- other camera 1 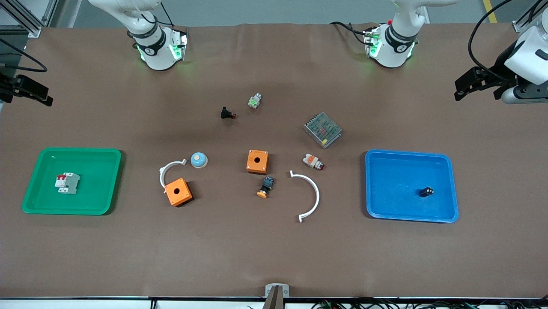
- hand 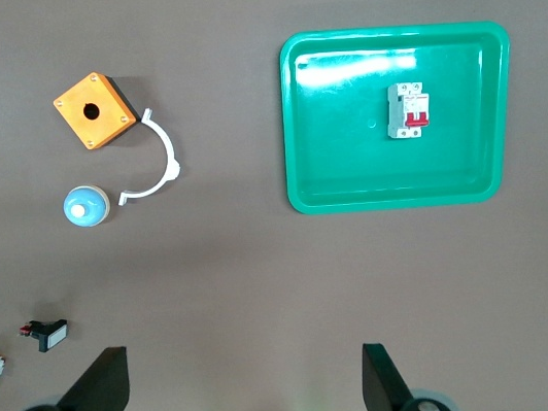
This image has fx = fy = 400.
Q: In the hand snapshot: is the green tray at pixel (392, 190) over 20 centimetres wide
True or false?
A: True.
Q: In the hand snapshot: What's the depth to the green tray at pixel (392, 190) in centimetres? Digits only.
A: 63
